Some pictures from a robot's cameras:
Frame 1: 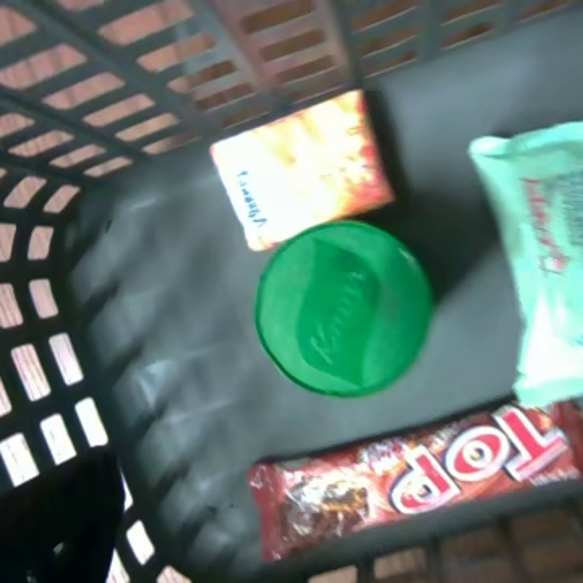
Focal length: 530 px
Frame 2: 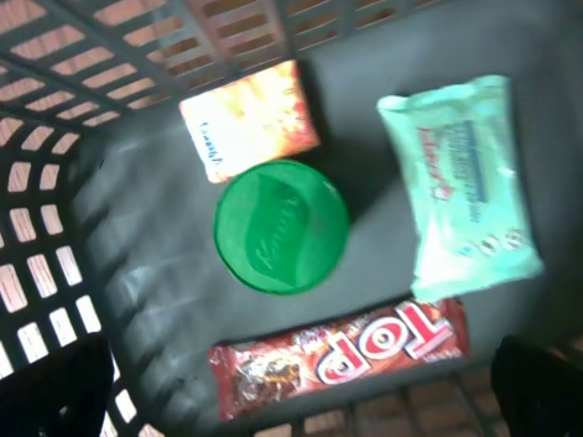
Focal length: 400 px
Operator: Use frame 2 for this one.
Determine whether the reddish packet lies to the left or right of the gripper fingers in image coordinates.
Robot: Right.
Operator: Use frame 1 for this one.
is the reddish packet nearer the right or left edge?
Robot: Right.
